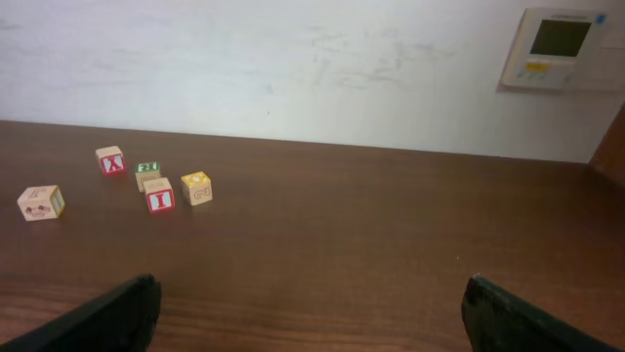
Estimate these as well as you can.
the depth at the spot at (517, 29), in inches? About 20.8 in from the camera.
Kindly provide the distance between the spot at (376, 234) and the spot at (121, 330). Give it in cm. About 34.5 cm apart.
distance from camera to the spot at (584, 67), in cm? About 55.0 cm.
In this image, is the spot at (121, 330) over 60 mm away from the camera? Yes.
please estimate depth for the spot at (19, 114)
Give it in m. Its depth is about 0.620 m.
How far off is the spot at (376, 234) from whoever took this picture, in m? Estimated at 0.395 m.
